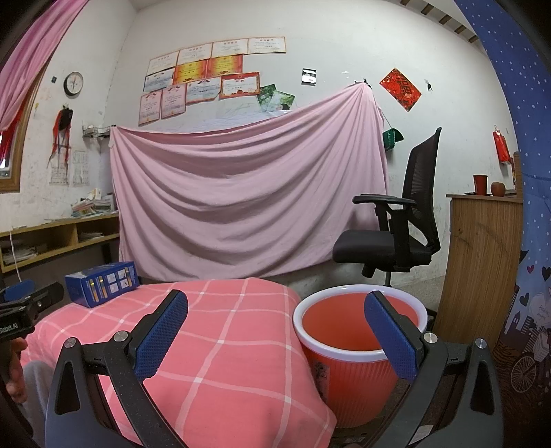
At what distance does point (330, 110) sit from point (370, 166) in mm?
448

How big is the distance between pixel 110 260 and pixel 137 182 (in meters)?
0.687

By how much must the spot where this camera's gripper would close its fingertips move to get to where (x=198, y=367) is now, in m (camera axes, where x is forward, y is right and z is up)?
(0.080, -0.095, -0.134)

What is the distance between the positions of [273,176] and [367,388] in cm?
112.7

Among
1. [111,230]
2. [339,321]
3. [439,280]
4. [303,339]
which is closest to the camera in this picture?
[303,339]

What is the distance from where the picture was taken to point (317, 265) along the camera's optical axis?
1.331m

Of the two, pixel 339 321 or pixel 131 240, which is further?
pixel 131 240

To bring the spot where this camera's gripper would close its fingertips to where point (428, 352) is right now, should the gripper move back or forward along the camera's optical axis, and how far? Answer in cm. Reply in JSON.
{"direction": "back", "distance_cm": 7.7}

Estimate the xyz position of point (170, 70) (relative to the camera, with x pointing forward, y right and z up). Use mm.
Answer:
(1139, -791, 1228)

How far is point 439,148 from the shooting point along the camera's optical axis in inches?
48.96

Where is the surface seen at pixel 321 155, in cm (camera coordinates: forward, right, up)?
(120.9, 28.8, 44.6)

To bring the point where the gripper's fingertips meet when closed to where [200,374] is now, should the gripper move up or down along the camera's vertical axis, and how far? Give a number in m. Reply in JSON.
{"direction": "down", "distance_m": 0.135}

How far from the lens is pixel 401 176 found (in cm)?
127.0

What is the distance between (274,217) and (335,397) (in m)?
1.028

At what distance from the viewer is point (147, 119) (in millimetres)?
1187

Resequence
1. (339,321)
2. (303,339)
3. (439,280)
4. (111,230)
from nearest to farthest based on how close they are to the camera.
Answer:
1. (303,339)
2. (339,321)
3. (111,230)
4. (439,280)

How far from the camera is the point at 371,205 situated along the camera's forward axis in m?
1.208

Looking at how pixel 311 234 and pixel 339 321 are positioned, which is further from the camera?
pixel 311 234

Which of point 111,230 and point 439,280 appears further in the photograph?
point 439,280

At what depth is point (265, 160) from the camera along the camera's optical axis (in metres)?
1.217

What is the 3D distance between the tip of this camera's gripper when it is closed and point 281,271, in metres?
1.162

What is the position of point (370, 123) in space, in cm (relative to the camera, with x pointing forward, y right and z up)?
(116.6, 63.5, 69.6)

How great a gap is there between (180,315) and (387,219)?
1.207 meters

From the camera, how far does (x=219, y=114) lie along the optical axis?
3.963 feet

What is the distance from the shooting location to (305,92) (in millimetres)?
1197

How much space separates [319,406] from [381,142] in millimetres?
1407

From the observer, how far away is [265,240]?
4.073 ft
